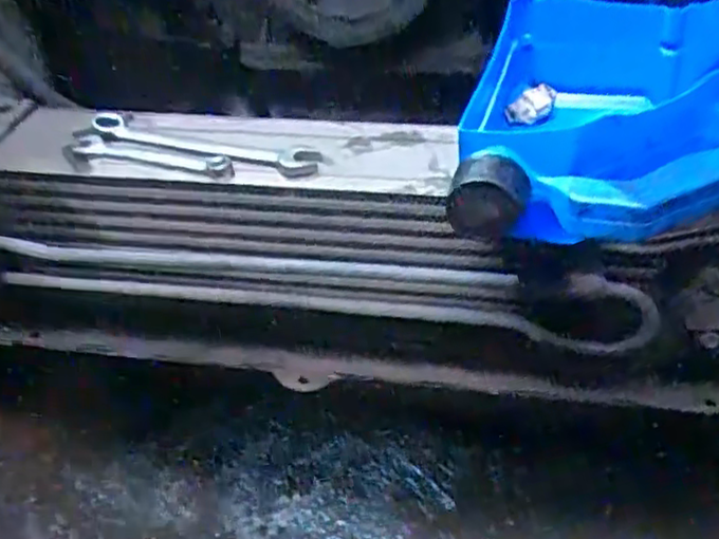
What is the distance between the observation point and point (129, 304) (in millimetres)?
541

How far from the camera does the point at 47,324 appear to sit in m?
0.58

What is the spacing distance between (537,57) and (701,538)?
586mm

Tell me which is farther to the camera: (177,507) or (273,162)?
(177,507)

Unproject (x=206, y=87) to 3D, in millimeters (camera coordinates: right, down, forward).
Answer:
(-152, -181, 739)

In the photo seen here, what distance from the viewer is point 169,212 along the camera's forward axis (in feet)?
1.68

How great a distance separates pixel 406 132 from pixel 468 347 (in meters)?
0.16

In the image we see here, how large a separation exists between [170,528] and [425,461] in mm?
305

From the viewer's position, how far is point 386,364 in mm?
552

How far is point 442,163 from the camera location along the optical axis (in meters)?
0.51

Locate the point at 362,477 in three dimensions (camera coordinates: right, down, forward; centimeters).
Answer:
(0.3, 24.6, 87.9)

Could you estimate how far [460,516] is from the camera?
0.85 m

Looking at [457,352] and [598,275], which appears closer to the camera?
[598,275]

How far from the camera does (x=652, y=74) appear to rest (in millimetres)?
517

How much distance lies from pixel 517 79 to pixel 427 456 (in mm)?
507

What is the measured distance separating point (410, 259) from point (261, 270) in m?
0.10

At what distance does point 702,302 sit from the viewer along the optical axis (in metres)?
0.47

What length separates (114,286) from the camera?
1.748ft

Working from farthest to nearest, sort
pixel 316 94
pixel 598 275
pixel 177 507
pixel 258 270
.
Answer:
pixel 177 507
pixel 316 94
pixel 258 270
pixel 598 275

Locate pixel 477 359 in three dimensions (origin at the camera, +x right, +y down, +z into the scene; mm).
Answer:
(85, 65, 535)

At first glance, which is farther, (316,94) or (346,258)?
(316,94)

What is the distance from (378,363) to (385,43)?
28.4 centimetres

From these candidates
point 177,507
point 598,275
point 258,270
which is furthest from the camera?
point 177,507
